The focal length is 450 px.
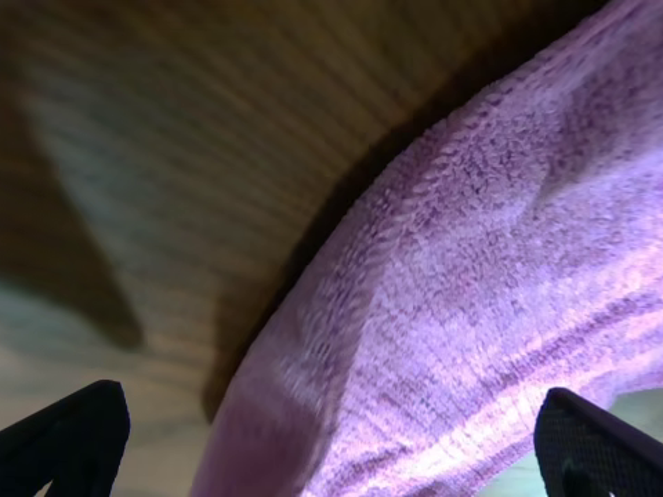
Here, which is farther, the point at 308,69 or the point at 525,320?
the point at 525,320

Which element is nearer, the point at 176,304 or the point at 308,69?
the point at 308,69

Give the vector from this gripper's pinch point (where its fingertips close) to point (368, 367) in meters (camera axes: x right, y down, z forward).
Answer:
(0.014, 0.005, 0.052)

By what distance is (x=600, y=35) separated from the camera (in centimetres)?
8.7

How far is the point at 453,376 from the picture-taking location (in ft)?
0.563

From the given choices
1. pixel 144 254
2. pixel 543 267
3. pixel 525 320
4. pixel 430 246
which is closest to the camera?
pixel 144 254

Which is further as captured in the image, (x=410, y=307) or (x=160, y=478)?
(x=160, y=478)

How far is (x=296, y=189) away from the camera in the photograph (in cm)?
8.9

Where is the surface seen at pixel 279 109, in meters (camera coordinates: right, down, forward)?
(-0.009, -0.023, 0.075)

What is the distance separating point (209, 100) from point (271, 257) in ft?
0.129

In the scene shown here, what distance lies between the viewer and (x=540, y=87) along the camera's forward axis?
9.1cm

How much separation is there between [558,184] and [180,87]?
0.314ft

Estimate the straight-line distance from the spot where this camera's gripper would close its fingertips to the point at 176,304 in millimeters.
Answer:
39

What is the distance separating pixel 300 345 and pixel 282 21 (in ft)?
0.207

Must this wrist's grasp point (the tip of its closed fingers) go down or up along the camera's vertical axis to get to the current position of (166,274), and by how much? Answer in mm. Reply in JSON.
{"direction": "up", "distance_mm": 29}

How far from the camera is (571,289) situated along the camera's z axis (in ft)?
0.528

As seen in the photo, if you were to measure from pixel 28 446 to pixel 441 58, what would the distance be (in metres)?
0.092

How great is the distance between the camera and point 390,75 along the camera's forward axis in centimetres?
7.9

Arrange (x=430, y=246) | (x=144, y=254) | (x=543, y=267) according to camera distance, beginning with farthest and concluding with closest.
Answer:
(x=543, y=267) > (x=430, y=246) > (x=144, y=254)

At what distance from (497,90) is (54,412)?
10.0cm

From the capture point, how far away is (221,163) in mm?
78

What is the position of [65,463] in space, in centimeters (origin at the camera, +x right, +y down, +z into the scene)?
(-4.5, 3.7, 7.6)

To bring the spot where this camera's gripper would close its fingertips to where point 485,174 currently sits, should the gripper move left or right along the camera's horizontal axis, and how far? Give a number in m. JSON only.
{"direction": "right", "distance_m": 0.037}

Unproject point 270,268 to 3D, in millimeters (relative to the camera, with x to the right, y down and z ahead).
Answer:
(-14, 5, 102)

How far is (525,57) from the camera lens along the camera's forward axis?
87 mm

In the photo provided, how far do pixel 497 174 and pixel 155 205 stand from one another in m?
0.075

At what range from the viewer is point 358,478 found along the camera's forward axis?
208 mm
